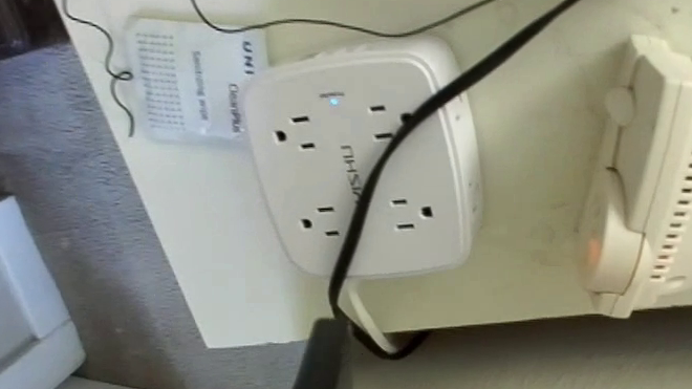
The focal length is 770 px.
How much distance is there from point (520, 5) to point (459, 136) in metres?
0.064

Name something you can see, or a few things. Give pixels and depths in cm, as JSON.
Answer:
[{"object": "white power strip", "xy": [367, 166], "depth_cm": 36.0}]

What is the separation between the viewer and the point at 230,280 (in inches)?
18.42

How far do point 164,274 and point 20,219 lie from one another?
0.276 metres

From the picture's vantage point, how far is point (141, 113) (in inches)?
17.20

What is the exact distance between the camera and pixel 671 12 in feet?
1.074

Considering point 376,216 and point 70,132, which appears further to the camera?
point 70,132

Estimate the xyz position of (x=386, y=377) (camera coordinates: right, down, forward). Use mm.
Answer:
(25, 113, 466)

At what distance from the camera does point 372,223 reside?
1.216 ft

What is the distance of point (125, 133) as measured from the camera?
1.471 ft

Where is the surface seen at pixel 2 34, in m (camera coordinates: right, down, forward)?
(-0.476, -0.222, 1.147)

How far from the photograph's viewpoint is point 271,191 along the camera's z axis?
0.382m

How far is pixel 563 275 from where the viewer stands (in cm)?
39.6

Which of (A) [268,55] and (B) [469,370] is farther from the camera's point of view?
(B) [469,370]

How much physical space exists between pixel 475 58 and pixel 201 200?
18.1 centimetres

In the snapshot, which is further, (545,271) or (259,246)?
(259,246)

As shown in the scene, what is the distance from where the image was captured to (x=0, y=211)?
139.9 cm

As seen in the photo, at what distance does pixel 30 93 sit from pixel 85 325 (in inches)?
17.78
